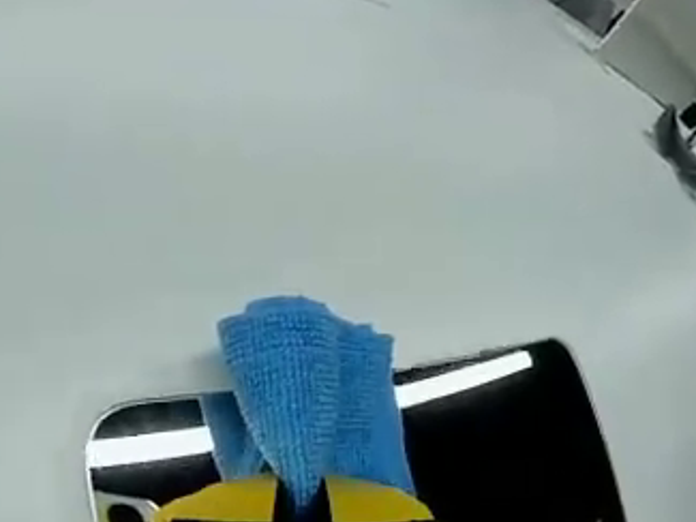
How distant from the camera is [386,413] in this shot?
140mm

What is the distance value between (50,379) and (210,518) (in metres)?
0.076

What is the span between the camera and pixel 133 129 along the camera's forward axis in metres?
0.185

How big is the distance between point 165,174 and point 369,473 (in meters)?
0.142

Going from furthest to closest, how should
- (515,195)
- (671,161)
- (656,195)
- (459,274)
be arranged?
(671,161), (656,195), (515,195), (459,274)

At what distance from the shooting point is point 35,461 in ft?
0.330

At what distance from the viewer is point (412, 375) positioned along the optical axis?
0.174 meters

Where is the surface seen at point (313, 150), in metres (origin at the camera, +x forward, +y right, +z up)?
(0.227, -0.017, 0.056)

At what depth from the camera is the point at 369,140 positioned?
0.830 feet

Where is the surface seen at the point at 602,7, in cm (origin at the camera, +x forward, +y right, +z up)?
(128.8, 96.7, 93.9)

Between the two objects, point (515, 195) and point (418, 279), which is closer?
point (418, 279)

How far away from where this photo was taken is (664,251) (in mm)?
409

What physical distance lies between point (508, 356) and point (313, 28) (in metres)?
0.263

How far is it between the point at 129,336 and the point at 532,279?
8.50 inches

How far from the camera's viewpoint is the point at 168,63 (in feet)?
0.723

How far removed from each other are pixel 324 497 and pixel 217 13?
29.8cm

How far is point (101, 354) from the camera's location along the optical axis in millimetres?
129

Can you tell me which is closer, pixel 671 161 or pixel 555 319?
pixel 555 319

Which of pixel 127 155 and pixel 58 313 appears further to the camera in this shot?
pixel 127 155

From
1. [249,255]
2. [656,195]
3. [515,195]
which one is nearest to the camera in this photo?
[249,255]

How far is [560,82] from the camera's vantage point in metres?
0.544

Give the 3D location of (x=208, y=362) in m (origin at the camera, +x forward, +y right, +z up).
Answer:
(0.144, -0.046, -0.034)

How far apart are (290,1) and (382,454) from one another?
34.0cm
